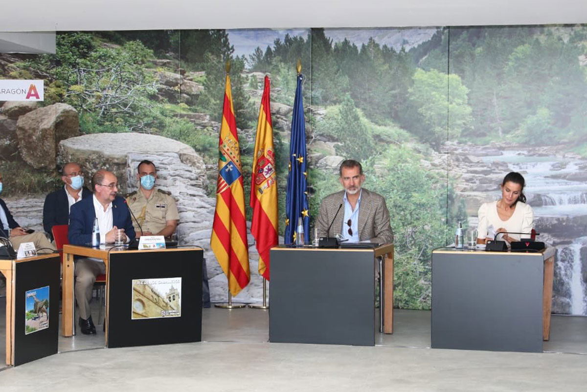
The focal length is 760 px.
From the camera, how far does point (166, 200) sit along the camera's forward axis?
26.0 feet

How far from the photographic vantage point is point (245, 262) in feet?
26.1

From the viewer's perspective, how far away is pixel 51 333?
18.1 feet

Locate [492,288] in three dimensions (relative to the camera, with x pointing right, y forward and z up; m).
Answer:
(1.48, 5.67, -0.69)

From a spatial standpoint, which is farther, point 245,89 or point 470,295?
point 245,89

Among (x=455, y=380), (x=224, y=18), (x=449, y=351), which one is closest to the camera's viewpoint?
(x=455, y=380)

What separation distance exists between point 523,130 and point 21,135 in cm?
550

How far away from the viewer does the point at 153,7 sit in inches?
269

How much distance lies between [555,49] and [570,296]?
2.51m

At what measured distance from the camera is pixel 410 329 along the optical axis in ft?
22.0

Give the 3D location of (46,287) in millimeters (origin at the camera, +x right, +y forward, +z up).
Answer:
(-1764, 5434, -651)

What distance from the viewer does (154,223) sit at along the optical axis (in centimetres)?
781

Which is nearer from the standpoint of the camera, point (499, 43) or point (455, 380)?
point (455, 380)

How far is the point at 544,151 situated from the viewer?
776 cm

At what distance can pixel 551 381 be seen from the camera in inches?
189

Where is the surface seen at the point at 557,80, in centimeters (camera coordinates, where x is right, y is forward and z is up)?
(268, 775, 118)

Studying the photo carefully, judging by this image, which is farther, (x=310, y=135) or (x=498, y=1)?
(x=310, y=135)

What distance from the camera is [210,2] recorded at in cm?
667

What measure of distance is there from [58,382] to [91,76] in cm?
453

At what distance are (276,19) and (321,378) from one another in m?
3.85

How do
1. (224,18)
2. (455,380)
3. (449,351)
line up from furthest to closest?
(224,18), (449,351), (455,380)

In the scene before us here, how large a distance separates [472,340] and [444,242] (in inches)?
91.2

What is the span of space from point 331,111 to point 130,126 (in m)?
2.22
